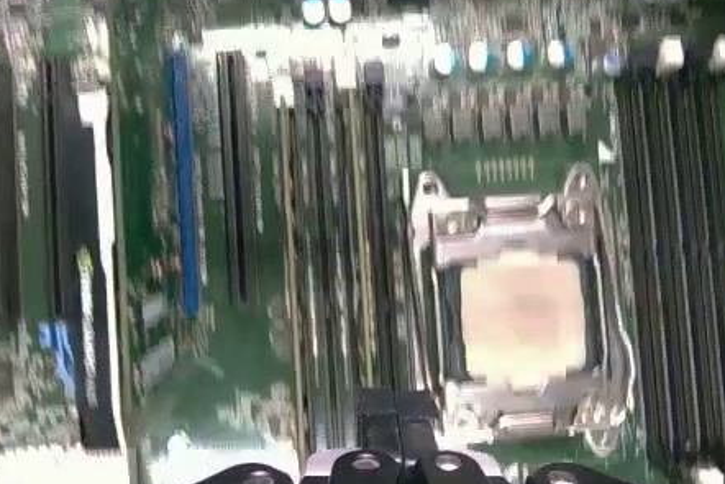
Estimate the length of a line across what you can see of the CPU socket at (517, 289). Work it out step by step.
Real size: about 8.5 cm
Edges: (513, 195), (524, 439)
Apparent size = sqrt((524 - 513)^2 + (439 - 195)^2) = 244 px
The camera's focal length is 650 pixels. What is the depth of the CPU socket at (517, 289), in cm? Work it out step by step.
Depth = focal length * real size / apparent size = 650 * 8.5 / 244 = 22.6 cm
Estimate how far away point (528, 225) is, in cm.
22.9
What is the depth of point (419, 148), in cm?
23.4
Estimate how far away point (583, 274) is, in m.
0.23
